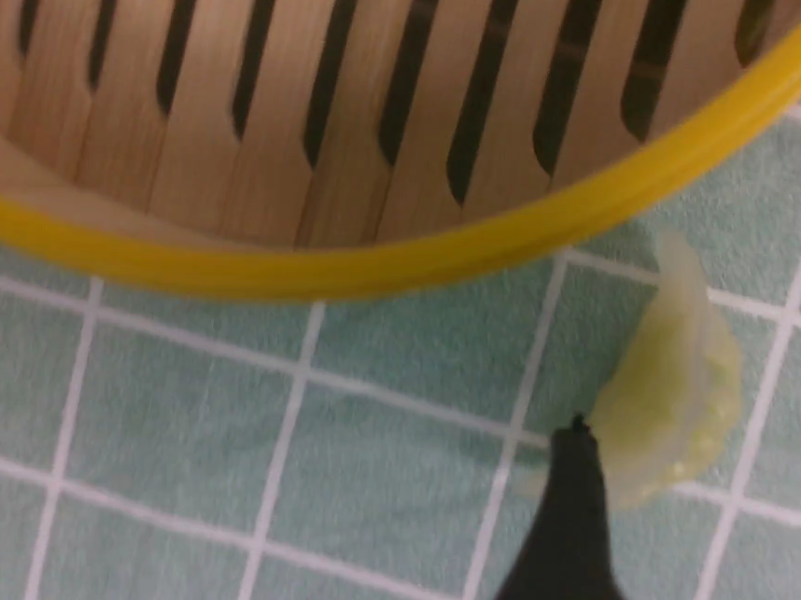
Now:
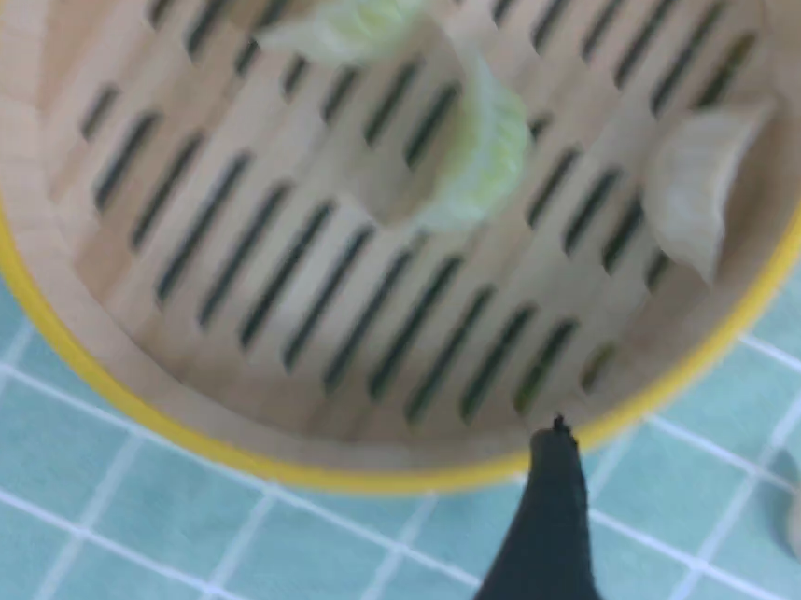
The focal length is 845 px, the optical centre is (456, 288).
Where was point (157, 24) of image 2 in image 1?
out of view
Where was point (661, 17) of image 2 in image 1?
out of view
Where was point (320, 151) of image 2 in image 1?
out of view
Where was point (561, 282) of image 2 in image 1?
out of view
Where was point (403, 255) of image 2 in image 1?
out of view
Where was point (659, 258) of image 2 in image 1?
out of view
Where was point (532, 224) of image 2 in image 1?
out of view
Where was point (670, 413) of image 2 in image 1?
out of view
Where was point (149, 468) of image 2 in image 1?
[118, 364]
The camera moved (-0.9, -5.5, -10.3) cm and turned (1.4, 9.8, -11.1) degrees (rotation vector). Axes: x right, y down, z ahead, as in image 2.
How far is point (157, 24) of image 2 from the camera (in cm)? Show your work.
Same point in image 1: out of view, so can't triangulate
Estimated depth ~ 23.4 cm
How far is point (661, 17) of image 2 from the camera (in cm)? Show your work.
Same point in image 1: out of view, so can't triangulate
Estimated depth ~ 24.8 cm
